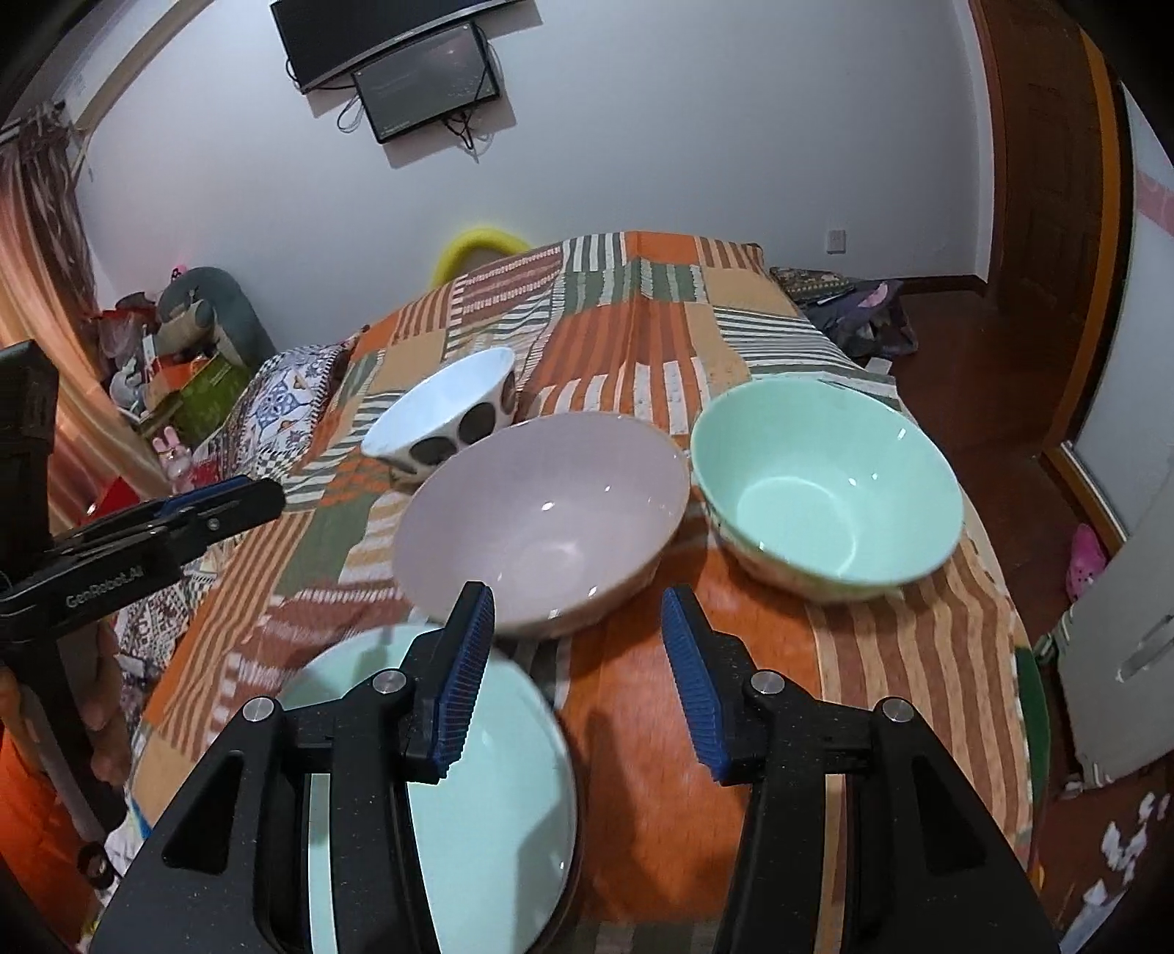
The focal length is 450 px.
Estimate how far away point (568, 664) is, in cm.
20.3
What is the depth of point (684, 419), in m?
0.300
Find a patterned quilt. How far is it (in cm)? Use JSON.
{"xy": [646, 326], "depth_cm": 46.2}
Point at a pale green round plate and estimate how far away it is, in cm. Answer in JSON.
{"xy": [495, 829], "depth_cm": 14.5}
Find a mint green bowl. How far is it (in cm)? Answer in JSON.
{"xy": [829, 494], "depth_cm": 23.4}
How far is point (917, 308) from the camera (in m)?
1.352
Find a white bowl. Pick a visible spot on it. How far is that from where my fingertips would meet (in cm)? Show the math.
Where the fingertips would meet: at (578, 613), depth: about 12.9 cm
White bowl: at (430, 412), depth: about 40.1 cm
Forward = object depth - fingertip depth = 40.1 - 12.9 = 27.2 cm
Right of the fingertips: about -13.4 cm
Down from the fingertips: about -10.7 cm
Distance = sqrt(forward^2 + right^2 + down^2) = sqrt(27.2^2 + (-13.4)^2 + (-10.7)^2) = 32.2 cm
